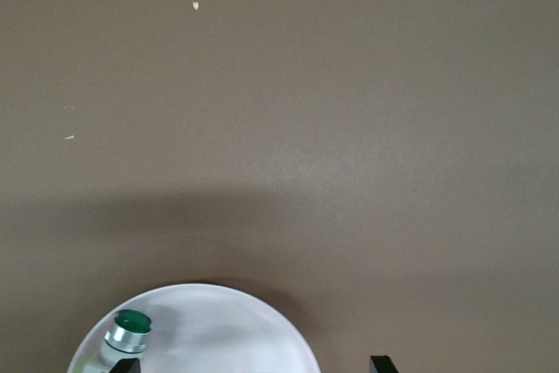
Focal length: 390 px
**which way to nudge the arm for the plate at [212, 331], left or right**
For the plate at [212, 331], it's left.

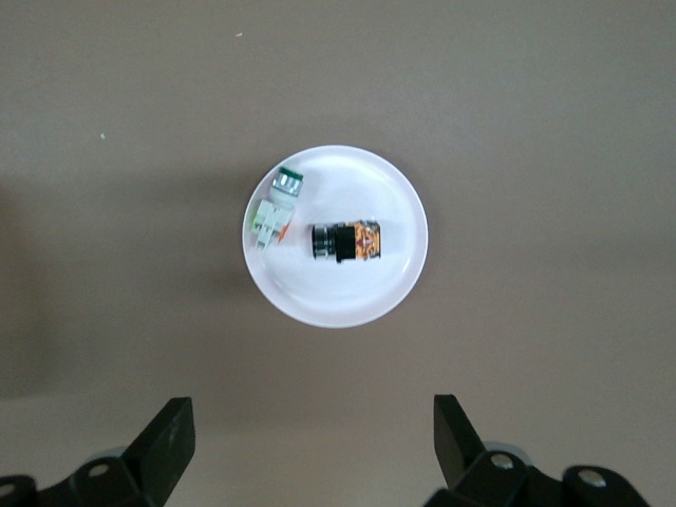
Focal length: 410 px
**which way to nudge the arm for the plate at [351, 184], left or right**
For the plate at [351, 184], it's right.

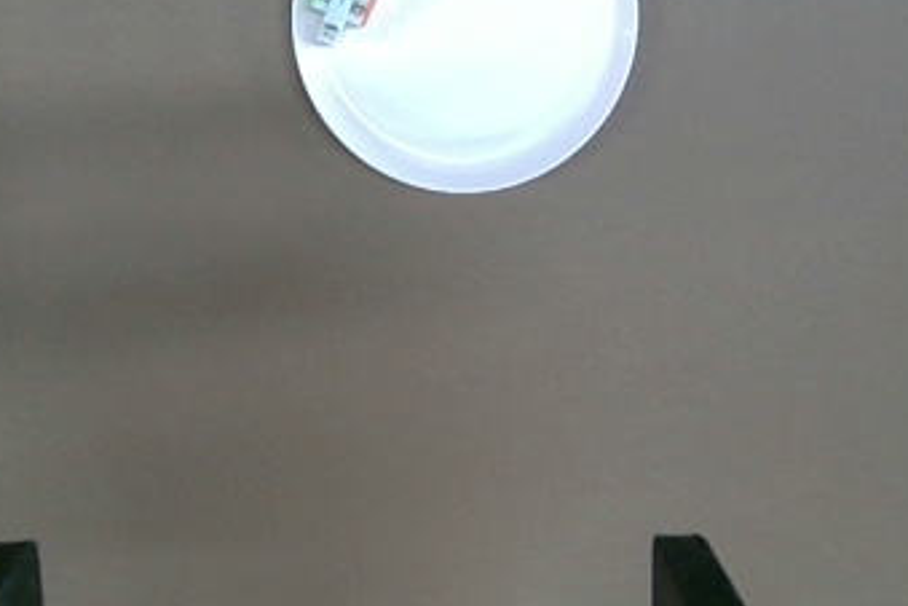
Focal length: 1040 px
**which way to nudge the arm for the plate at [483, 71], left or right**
For the plate at [483, 71], it's right.

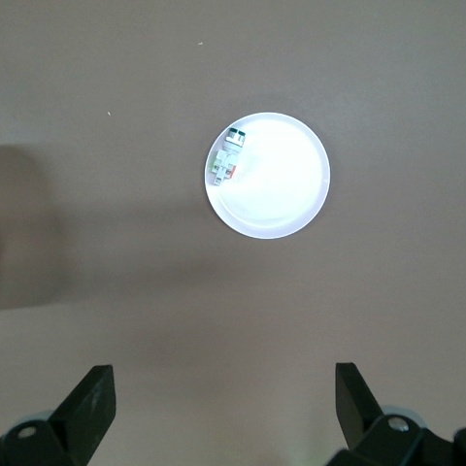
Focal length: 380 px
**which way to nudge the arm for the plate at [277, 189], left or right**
For the plate at [277, 189], it's right.

